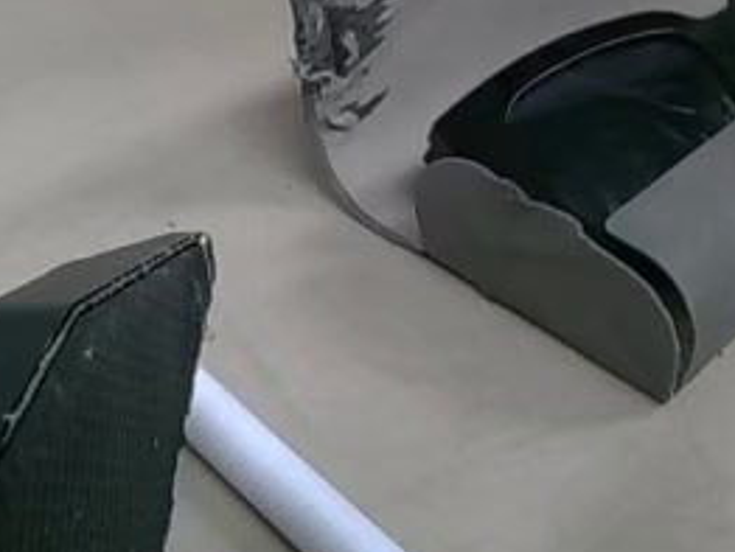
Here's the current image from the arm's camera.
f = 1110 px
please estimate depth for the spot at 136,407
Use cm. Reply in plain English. The distance between the lens and the spot at 136,407 is 8.7 centimeters.
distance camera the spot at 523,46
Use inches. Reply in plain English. The spot at 523,46 appears at a camera distance of 10.0 inches.
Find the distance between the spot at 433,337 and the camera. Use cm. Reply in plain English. In this image, the depth of the spot at 433,337 is roughly 19.6 centimeters.
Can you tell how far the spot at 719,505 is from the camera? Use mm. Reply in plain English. Seen from the camera, the spot at 719,505 lies at a depth of 162 millimeters.
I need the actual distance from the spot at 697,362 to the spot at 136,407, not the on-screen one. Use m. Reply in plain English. Going straight from the spot at 697,362 to the spot at 136,407 covers 0.114 meters.
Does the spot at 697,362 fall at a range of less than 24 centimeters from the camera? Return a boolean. true
